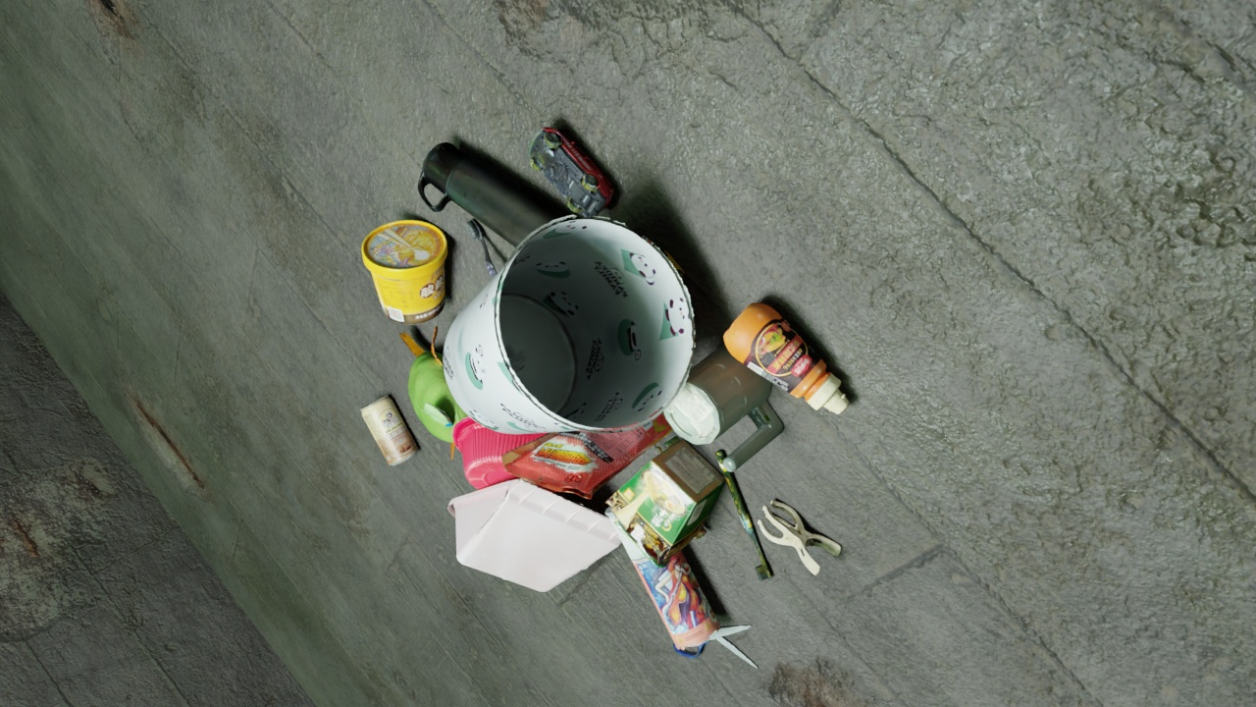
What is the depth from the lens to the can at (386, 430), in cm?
160.0
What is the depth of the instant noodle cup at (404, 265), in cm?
131.0
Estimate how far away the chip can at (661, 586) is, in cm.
123.6
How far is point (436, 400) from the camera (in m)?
1.339
